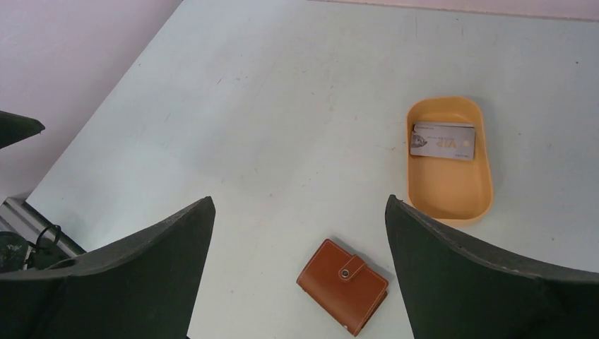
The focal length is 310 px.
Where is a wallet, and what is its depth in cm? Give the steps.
Pixel: (337, 279)
Opposite edges: (311, 257), (373, 311)
Size in pixels = sqrt((373 - 311)**2 + (311 - 257)**2) = 82 px
Real size ~ 10.5 cm
Distance from the camera = focal length * real size / size in pixels = 310 * 10.5 / 82 = 39.7 cm
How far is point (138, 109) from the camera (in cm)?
72.8
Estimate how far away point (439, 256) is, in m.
0.09
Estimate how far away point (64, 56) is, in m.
0.73
